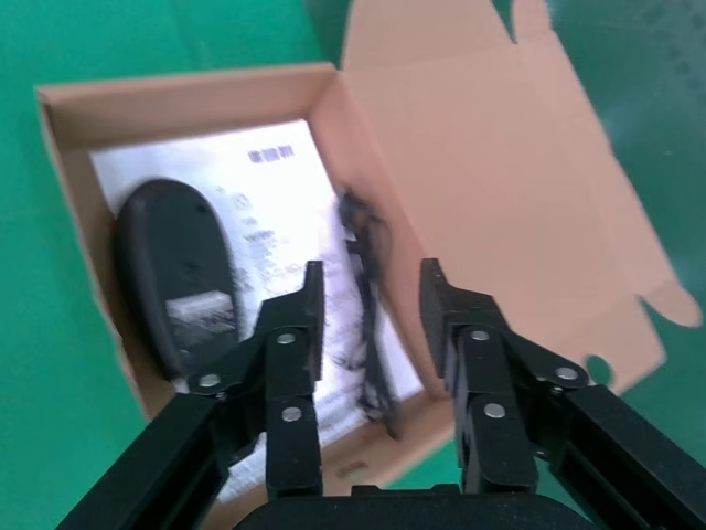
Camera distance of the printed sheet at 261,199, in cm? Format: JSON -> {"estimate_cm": 32.2}
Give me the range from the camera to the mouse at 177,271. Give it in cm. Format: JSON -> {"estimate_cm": 25.1}
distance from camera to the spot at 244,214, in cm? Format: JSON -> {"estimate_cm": 31.2}
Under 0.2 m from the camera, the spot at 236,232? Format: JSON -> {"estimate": false}
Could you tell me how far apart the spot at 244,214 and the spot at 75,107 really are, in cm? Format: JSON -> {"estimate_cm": 11.0}
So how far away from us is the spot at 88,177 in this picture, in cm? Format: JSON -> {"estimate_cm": 27.3}
